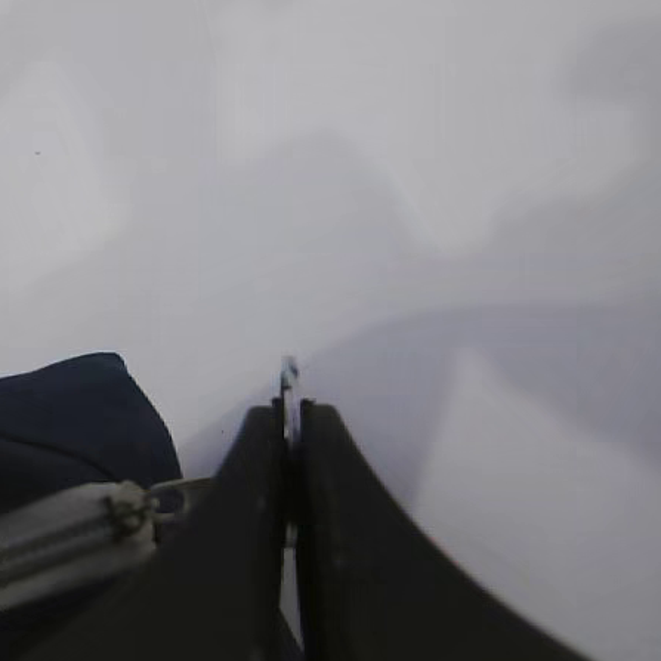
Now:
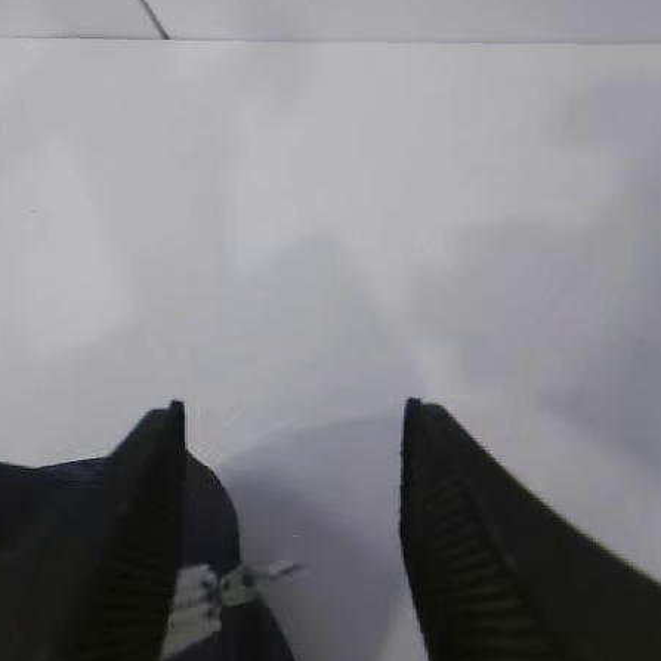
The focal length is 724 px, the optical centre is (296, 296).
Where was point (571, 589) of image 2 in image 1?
on the gripper
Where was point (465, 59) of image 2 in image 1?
out of view
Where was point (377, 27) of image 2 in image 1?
out of view
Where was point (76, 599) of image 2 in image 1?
on the gripper
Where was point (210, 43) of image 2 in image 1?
out of view
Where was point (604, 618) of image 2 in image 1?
on the gripper
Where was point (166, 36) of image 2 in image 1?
out of view
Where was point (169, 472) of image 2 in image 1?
on the gripper
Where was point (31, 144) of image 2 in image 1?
[32, 84]
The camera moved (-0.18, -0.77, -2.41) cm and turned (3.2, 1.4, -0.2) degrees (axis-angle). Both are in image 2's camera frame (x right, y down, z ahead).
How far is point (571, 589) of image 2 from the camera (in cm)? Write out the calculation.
Match in image 1: it moves with the camera, so can't triangulate
Depth by eye ~ 6.9 cm
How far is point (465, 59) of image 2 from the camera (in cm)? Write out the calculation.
Match in image 1: out of view, so can't triangulate
Depth by eye ~ 40.3 cm
